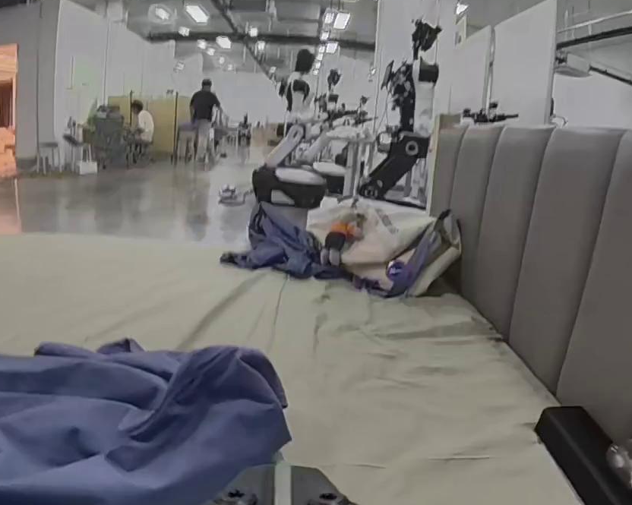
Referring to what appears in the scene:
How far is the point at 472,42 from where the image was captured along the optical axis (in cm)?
339.8

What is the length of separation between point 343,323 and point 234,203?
12.403 ft

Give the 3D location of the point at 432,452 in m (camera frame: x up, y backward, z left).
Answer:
(-0.195, -0.388, -0.119)

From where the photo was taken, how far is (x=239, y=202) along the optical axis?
431.9 cm

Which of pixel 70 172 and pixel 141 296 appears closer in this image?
pixel 141 296

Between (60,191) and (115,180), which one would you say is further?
(115,180)

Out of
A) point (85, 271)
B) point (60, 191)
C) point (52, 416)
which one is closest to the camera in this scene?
point (52, 416)

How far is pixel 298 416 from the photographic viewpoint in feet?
1.41

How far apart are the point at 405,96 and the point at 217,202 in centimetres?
249.9

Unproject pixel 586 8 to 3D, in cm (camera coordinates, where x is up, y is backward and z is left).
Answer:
(482.7, -659.3, -529.1)

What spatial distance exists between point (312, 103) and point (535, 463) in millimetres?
4130

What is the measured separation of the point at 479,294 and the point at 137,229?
3.04 m

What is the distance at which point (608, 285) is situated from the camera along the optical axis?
42.7 centimetres

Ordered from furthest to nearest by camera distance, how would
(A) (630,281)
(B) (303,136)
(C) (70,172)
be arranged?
(C) (70,172), (B) (303,136), (A) (630,281)

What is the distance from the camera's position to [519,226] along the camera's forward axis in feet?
2.09

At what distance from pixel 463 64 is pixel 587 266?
3.71 meters

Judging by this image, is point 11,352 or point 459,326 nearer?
point 11,352

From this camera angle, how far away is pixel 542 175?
0.58 metres

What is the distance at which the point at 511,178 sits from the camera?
0.67 m

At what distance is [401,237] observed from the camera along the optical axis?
0.87m

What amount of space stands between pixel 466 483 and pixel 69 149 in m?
7.17

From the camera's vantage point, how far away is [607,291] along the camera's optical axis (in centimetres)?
42.8

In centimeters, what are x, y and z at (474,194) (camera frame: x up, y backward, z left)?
(11.5, -80.4, -30.7)
